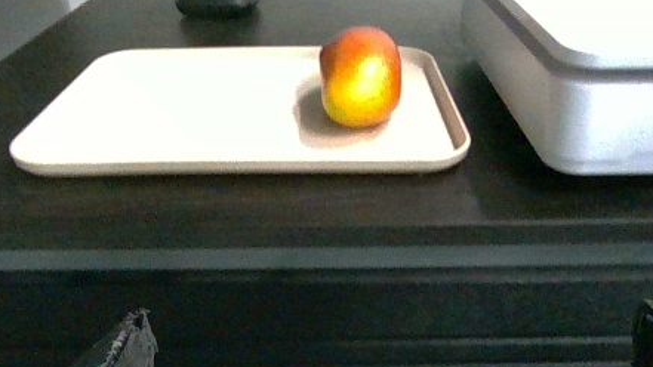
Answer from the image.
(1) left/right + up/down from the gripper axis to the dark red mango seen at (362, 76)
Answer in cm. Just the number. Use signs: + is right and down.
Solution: [1.0, 7.0]
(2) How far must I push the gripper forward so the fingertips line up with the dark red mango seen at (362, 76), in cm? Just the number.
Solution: 30.9
